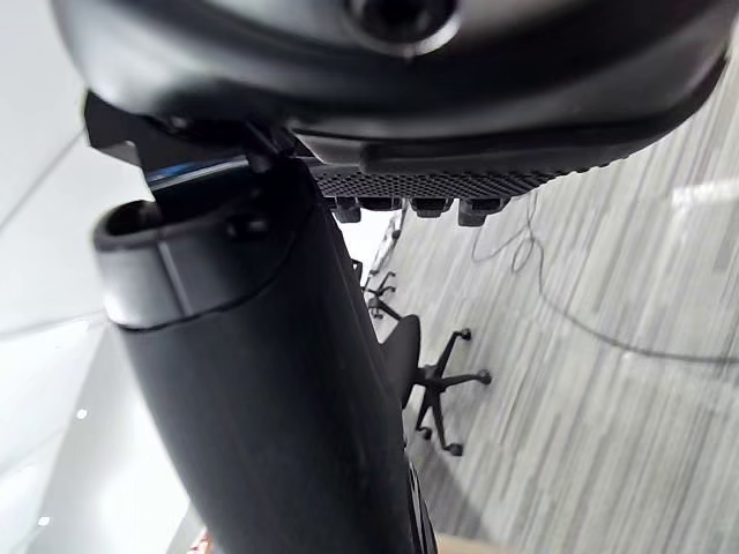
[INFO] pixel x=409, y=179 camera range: 8.5 cm
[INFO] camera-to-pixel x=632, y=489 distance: 84.3 cm
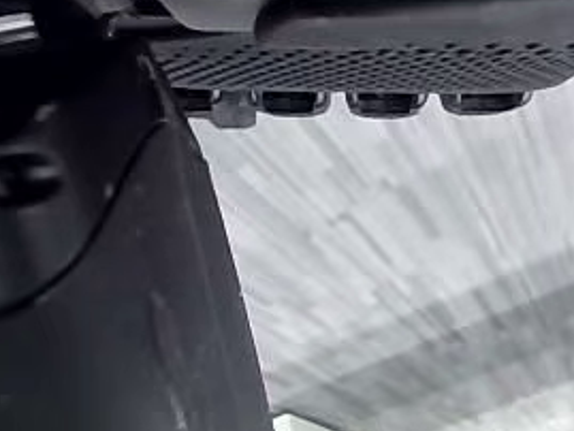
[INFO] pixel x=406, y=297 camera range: 151.7 cm
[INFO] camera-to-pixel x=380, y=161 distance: 110.5 cm
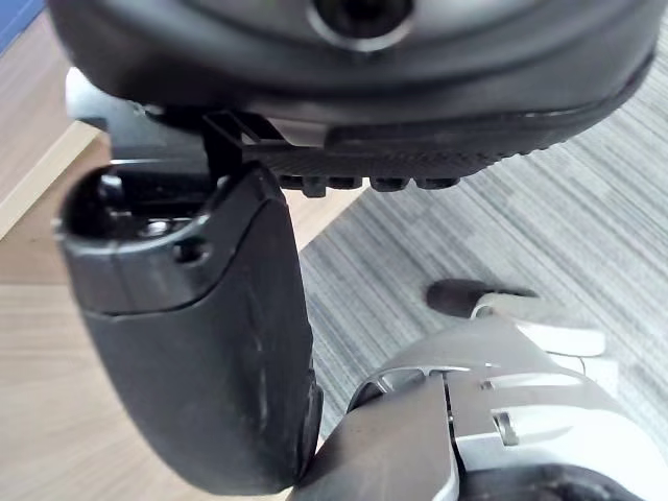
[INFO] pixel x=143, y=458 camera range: 28.1 cm
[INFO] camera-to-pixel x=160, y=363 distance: 5.1 cm
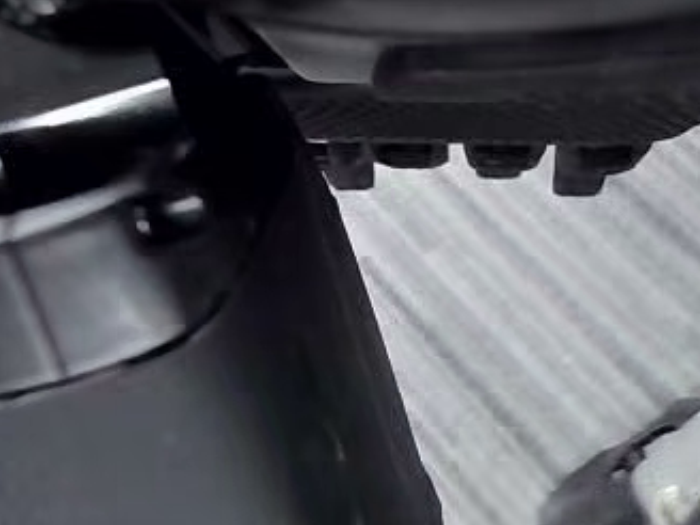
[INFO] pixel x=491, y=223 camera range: 65.7 cm
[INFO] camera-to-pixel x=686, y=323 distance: 57.7 cm
